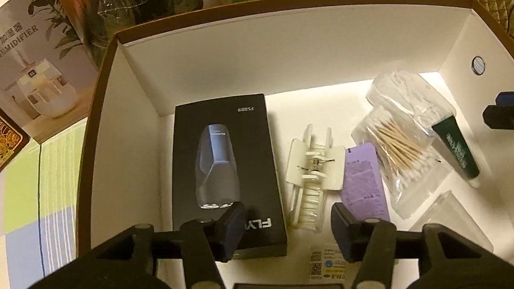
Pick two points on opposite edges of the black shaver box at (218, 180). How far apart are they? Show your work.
True size ≈ 7.8 cm
Opposite edges: (171, 187), (276, 173)
Size in the image = sqrt((276 - 171)^2 + (187 - 173)^2) = 106 px
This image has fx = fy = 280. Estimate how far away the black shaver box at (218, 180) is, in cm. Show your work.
Distance = focal length * true size / size in the image = 280 * 7.8 / 106 = 20.6 cm
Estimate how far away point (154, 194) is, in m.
0.213
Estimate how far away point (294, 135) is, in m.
0.268
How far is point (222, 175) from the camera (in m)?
0.199
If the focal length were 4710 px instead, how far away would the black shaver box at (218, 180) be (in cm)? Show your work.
Distance = focal length * true size / size in the image = 4710 * 7.8 / 106 = 346.6 cm
